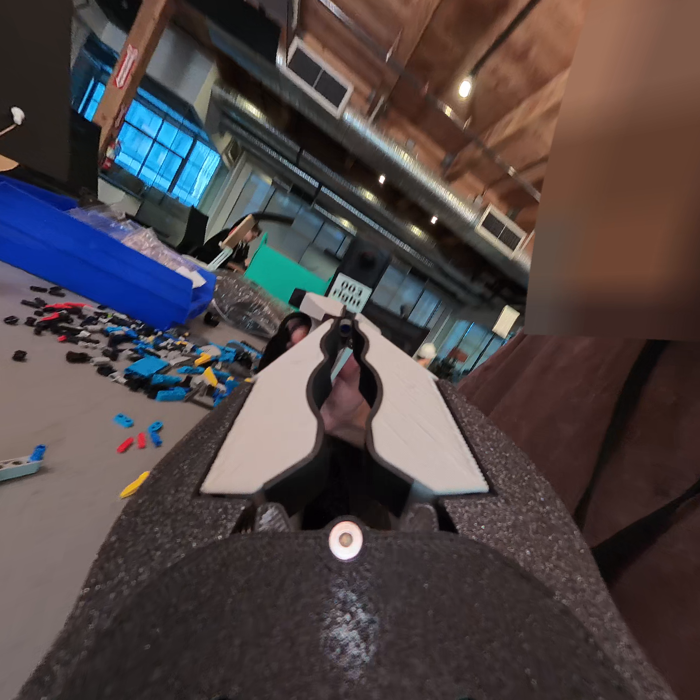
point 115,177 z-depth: 474.8 centimeters.
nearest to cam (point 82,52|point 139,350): Point 139,350.
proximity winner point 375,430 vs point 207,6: Point 375,430.
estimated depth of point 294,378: 9.5 centimeters.
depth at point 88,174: 141.2 centimeters.
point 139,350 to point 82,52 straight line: 649.8 centimeters.
